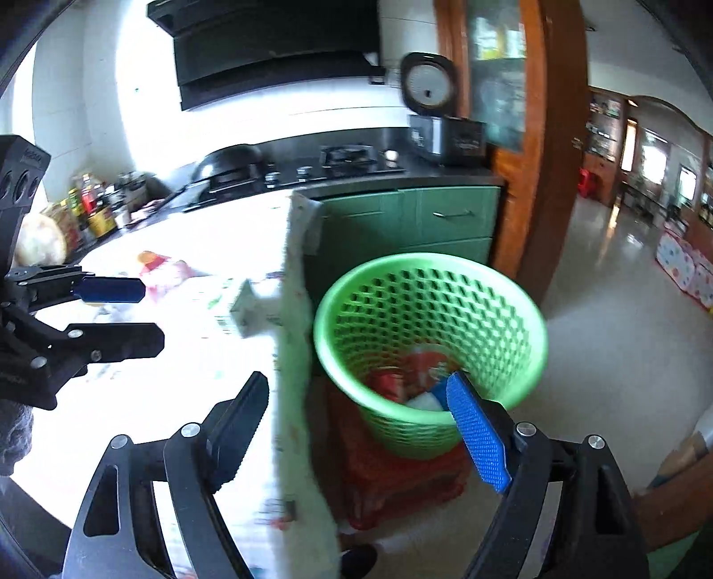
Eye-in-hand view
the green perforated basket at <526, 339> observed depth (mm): 288
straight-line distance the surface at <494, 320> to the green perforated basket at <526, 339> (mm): 86
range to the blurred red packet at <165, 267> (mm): 281
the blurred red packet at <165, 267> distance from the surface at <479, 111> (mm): 1248
